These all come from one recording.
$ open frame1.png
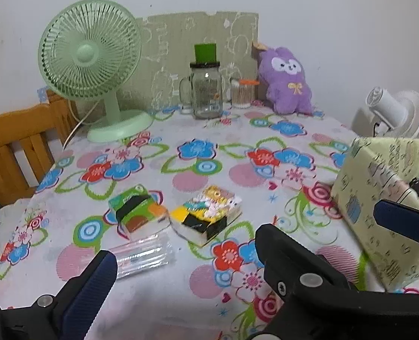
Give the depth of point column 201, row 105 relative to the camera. 52.9 centimetres
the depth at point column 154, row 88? 62.1 centimetres
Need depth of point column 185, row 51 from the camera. 58.2 centimetres
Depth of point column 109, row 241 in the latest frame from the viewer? 24.5 centimetres
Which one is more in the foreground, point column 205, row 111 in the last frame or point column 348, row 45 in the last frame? point column 205, row 111 in the last frame
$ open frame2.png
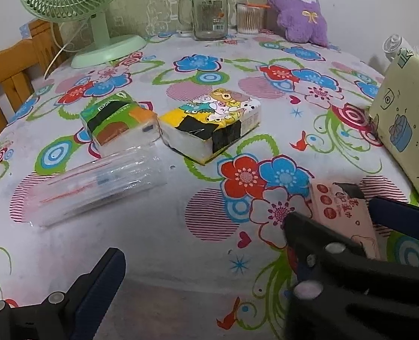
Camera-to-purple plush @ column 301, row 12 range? 40.9 centimetres
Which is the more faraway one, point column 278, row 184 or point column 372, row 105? point column 372, row 105
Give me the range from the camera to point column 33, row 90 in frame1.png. 51.8 centimetres
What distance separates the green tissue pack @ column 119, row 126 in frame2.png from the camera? 16.8 centimetres
